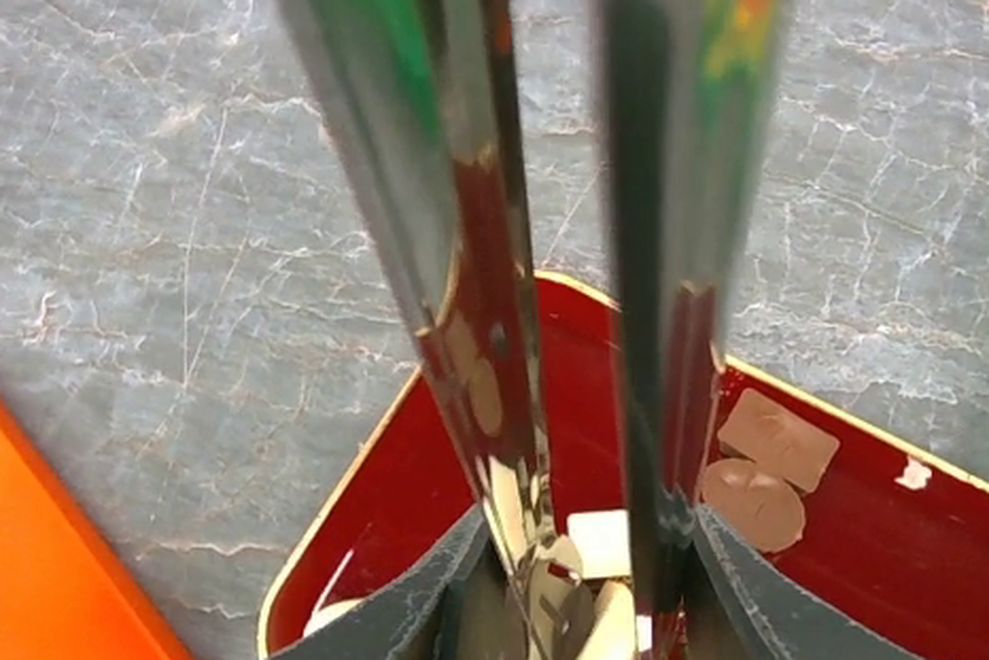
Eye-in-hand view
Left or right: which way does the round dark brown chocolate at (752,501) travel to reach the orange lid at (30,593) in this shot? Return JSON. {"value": "left"}
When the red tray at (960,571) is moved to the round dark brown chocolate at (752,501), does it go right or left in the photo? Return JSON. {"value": "left"}
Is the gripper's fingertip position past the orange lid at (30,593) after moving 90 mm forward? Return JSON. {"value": true}
